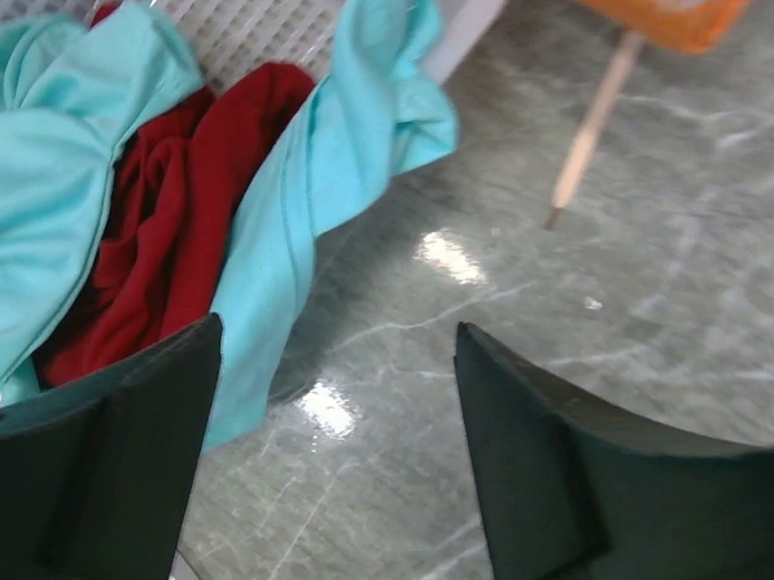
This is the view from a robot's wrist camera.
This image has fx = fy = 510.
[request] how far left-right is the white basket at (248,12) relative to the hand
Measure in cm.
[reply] 7.1 cm left.
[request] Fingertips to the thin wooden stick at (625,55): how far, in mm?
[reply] Around 260 mm.
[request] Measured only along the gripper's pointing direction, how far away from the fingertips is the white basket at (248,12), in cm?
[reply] Around 26.6 cm.
